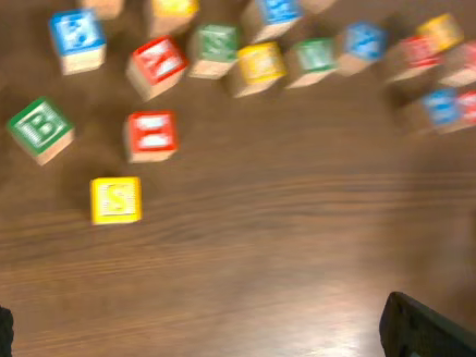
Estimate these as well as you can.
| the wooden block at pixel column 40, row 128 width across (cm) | 3.2 |
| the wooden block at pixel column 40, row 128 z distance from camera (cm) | 23.5 |
